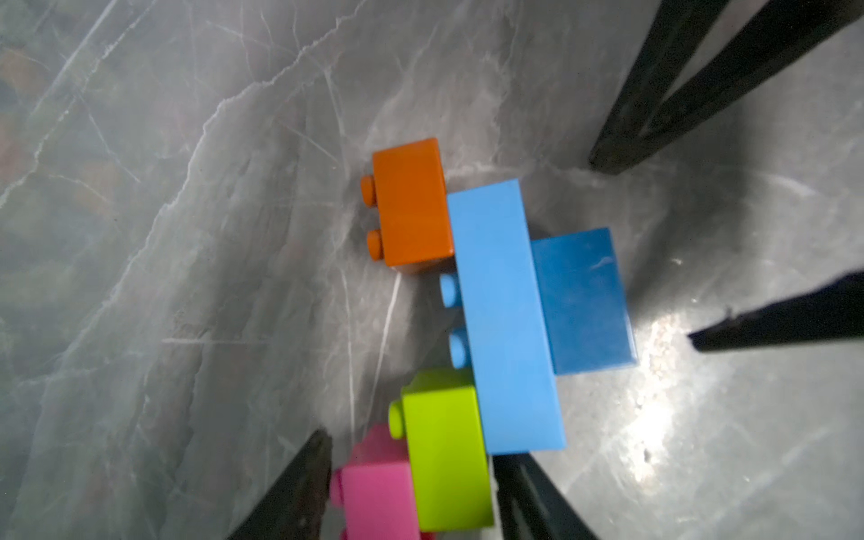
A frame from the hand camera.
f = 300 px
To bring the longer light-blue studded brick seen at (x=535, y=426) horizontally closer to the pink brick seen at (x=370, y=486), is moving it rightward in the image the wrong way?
yes
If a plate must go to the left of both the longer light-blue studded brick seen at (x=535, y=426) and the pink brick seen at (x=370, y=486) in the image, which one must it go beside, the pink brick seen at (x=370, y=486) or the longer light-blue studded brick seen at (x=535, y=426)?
the pink brick
